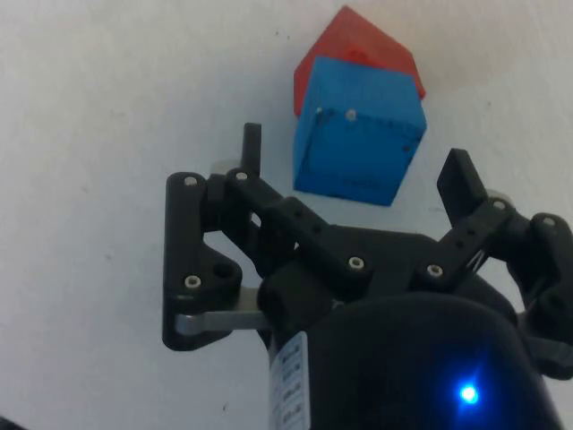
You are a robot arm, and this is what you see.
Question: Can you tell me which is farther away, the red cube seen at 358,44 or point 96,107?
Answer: point 96,107

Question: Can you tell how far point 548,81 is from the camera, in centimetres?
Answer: 32.8 cm

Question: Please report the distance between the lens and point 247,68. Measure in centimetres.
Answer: 32.4 cm

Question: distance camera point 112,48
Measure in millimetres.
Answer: 317 mm

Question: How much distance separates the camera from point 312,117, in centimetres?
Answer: 23.4 cm

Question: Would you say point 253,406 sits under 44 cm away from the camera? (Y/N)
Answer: N

